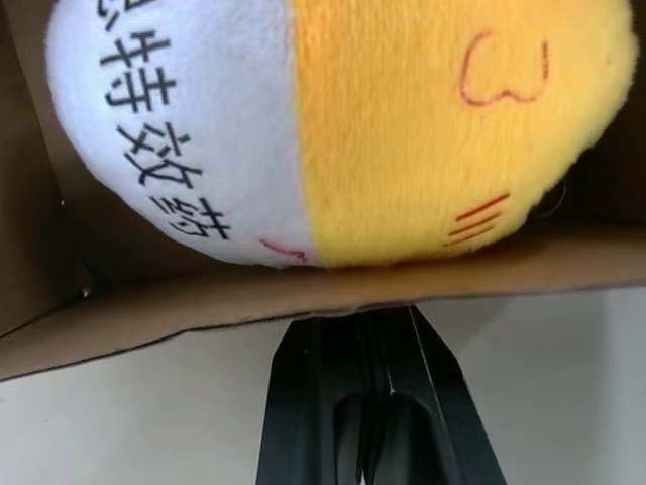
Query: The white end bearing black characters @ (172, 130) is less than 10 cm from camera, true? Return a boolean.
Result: true
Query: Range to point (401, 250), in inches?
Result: 2.6 in from the camera.
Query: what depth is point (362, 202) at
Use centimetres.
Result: Maybe 6.1 cm.
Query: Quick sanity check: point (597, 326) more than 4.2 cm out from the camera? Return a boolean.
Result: true
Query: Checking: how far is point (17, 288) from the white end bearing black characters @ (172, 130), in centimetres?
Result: I get 6.7 cm.
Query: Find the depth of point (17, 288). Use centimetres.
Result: 9.4 cm or so.
